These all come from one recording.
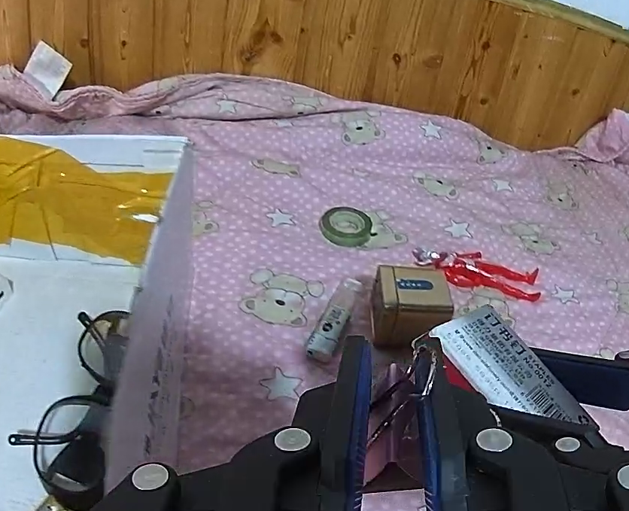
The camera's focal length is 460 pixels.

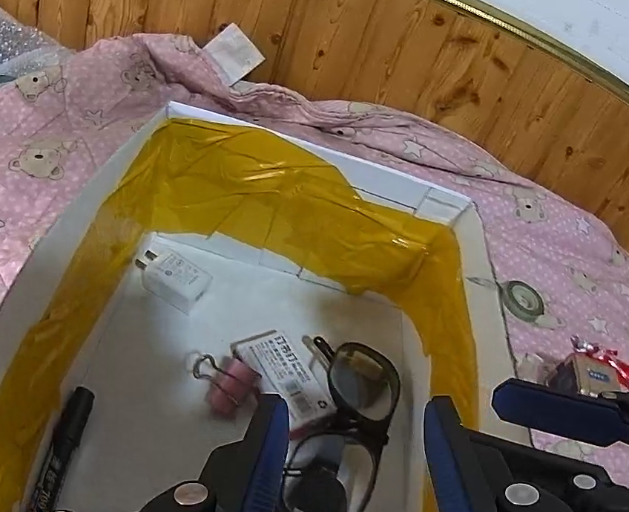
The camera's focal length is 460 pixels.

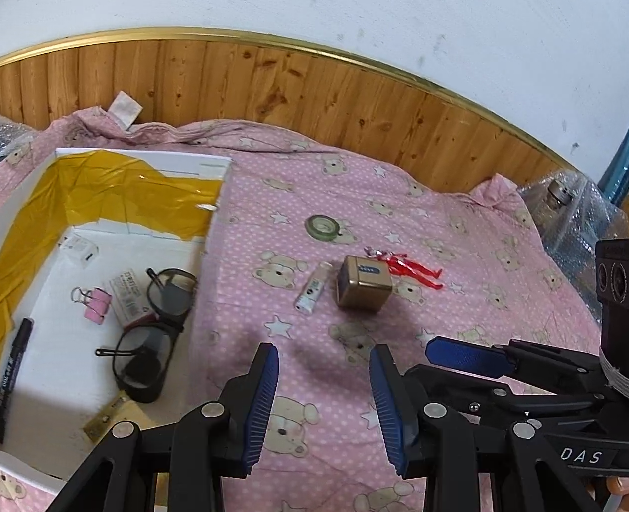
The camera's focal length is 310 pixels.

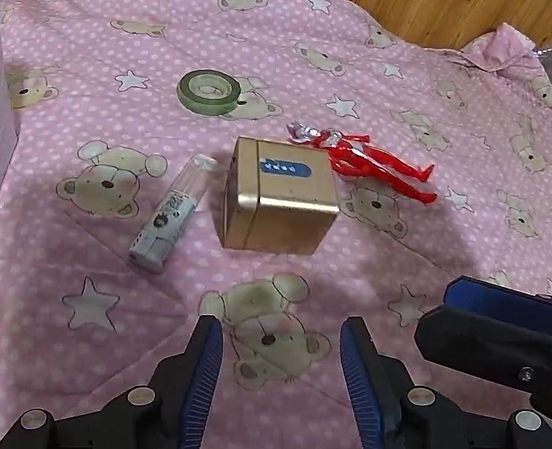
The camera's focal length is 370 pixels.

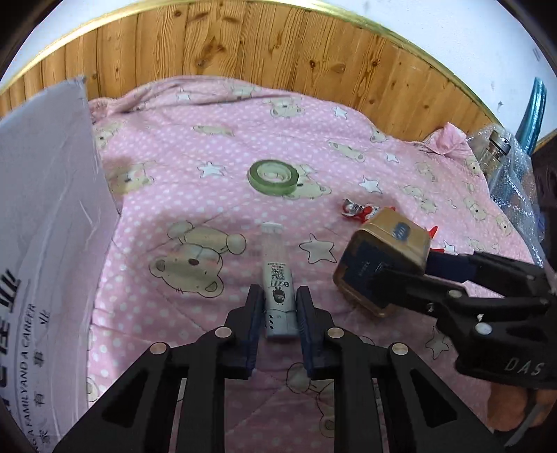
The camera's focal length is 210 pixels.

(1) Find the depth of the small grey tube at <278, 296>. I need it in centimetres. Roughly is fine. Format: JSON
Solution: {"result_cm": 11}
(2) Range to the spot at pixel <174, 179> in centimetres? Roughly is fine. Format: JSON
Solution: {"result_cm": 18}
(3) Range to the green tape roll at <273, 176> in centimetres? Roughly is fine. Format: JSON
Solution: {"result_cm": 20}
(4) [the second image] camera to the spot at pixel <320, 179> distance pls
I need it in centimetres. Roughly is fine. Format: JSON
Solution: {"result_cm": 31}
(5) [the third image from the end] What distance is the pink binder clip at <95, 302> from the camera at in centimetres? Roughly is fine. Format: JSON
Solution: {"result_cm": 25}
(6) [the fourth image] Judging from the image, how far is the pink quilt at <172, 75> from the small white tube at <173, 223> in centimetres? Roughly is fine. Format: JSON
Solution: {"result_cm": 15}
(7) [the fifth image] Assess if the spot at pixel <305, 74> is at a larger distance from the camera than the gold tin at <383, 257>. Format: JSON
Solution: {"result": true}
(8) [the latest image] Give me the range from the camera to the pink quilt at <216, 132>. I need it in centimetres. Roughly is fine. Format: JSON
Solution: {"result_cm": 23}
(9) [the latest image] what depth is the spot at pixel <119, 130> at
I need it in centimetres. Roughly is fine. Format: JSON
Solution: {"result_cm": 21}
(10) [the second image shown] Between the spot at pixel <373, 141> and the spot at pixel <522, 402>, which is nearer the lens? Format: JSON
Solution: {"result": "spot at pixel <522, 402>"}
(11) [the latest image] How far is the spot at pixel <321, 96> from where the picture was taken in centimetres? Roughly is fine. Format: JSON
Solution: {"result_cm": 32}
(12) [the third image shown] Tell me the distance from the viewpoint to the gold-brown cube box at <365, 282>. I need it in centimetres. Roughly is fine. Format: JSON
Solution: {"result_cm": 33}
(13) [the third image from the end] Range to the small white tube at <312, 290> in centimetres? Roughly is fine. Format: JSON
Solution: {"result_cm": 35}
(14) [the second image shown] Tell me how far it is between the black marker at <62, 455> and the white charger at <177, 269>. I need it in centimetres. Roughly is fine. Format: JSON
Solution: {"result_cm": 15}
